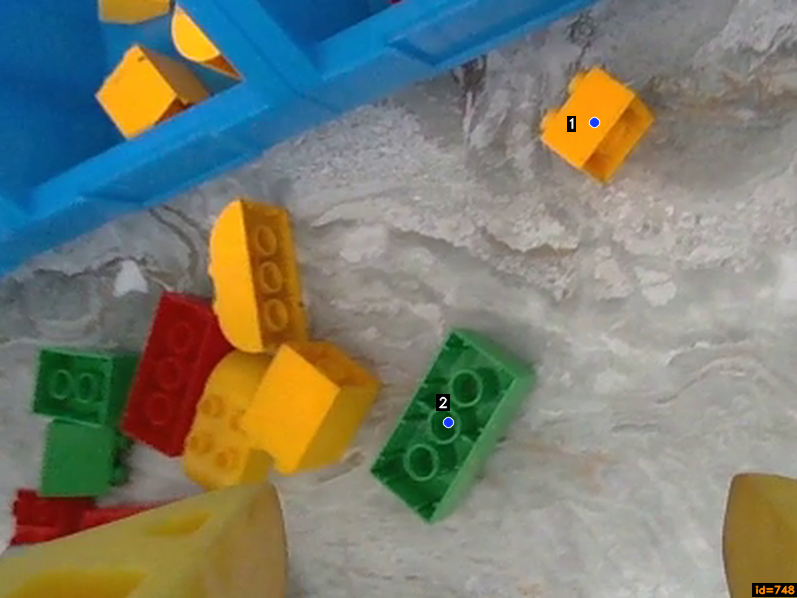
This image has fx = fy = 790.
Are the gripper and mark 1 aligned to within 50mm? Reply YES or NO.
YES.
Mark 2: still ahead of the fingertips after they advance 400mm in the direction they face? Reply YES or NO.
NO.
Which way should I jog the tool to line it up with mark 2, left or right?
left
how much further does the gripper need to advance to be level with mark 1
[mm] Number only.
186
